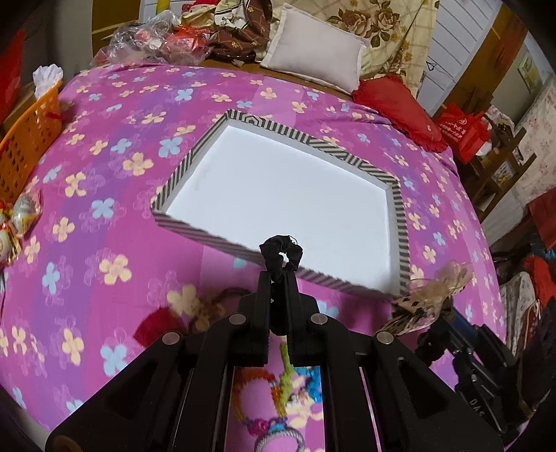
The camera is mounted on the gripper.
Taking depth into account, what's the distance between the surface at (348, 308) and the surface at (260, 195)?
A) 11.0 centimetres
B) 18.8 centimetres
B
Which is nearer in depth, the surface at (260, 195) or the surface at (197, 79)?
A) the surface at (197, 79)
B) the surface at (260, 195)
B
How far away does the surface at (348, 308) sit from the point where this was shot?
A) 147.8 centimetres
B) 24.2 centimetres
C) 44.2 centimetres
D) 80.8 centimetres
B
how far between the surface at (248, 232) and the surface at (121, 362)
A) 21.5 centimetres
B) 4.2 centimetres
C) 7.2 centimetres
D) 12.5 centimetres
A
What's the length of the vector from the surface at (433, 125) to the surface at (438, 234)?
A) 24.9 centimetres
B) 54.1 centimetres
B
